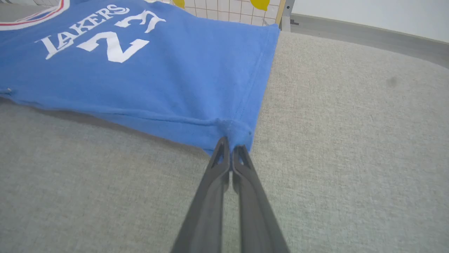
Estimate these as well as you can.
More than 80 cm between the camera and the white grid panel at x=224, y=10?
[1] No [2] Yes
-> 1
More than 8 cm between the camera and the point at x=318, y=145?
[1] Yes [2] No
-> 1
More than 12 cm between the camera and the point at x=411, y=175?
[1] No [2] Yes
-> 2
More than 150 cm between the camera and the point at x=236, y=13?
[1] Yes [2] No
-> 2
More than 7.3 cm between the camera and the point at x=41, y=160?
[1] No [2] Yes
-> 2
More than 24 cm between the camera and the point at x=124, y=239?
[1] No [2] Yes
-> 1
